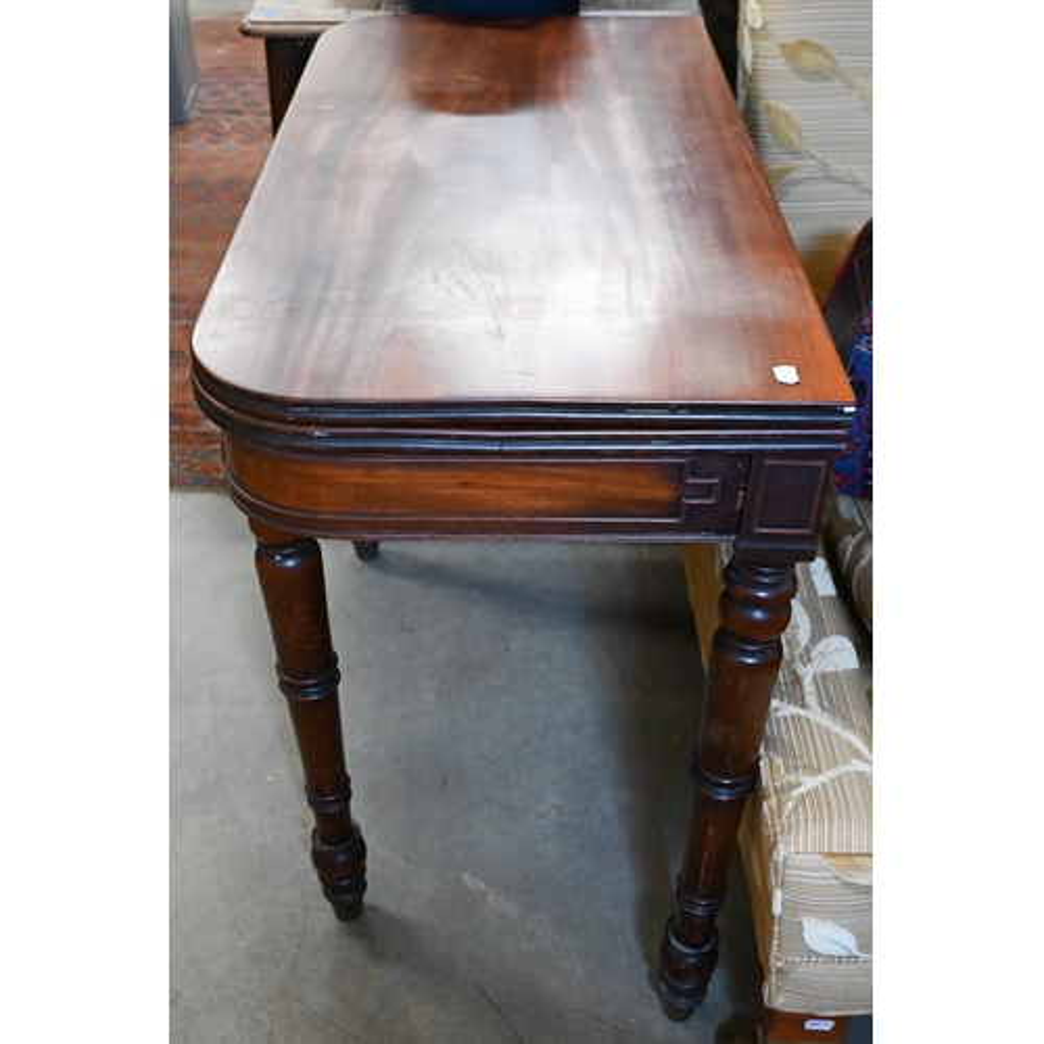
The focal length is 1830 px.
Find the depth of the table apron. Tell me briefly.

1.33 m from the camera.

